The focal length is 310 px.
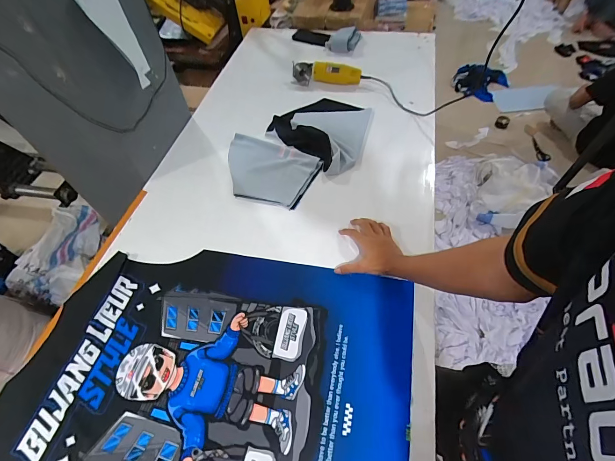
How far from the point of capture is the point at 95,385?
0.587 m

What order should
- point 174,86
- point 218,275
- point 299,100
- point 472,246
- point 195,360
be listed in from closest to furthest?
point 472,246 < point 195,360 < point 218,275 < point 174,86 < point 299,100

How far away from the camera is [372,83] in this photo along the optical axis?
43.21 inches

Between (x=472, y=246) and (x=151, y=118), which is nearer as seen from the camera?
(x=472, y=246)

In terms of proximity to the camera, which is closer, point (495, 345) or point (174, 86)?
point (174, 86)

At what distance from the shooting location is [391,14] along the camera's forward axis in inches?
58.25

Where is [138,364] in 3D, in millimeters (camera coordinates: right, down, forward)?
(-327, 260, 605)

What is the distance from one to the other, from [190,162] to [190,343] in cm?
54.2

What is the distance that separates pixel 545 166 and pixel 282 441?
71.03 inches

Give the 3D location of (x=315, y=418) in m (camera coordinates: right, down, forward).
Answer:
(0.014, 0.324, 0.535)

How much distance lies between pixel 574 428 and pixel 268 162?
0.834m

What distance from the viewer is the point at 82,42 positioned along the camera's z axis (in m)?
0.686

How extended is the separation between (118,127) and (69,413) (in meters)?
0.650

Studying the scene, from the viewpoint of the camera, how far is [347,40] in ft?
3.997

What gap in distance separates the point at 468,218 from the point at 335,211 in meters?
1.116

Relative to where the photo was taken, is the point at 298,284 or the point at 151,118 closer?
the point at 298,284

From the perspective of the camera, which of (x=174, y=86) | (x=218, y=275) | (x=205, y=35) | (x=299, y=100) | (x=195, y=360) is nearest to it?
(x=195, y=360)

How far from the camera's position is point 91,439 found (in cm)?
53.6

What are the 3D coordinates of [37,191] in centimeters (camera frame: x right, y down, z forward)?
(-118.4, -16.8, 138.5)

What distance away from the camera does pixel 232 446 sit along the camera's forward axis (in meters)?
0.518

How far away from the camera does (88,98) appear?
0.749 meters

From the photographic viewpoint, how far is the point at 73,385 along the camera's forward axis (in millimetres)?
590

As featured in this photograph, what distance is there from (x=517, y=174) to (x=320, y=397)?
161.5 cm
